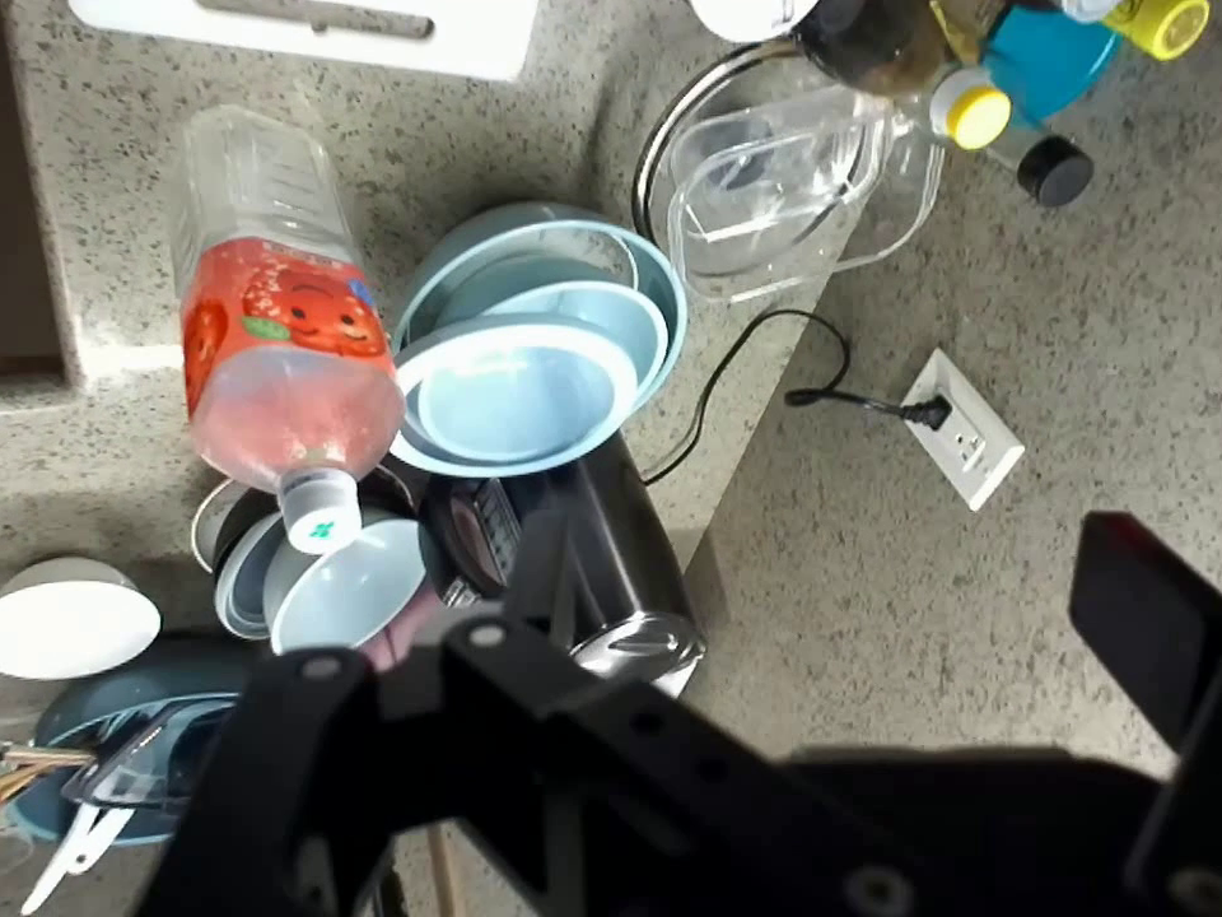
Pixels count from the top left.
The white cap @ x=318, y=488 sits 398 mm from the camera.
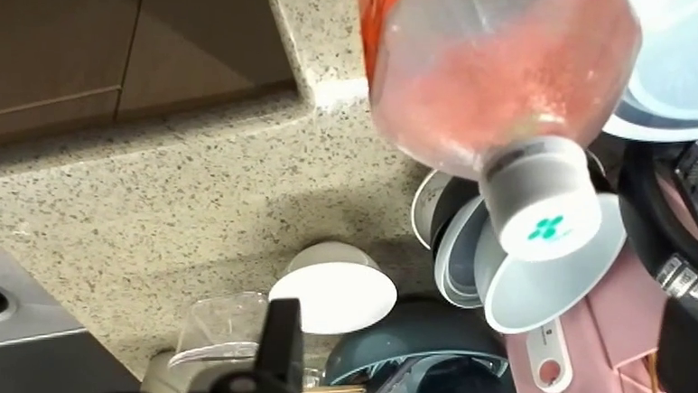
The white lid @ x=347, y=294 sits 659 mm from the camera.
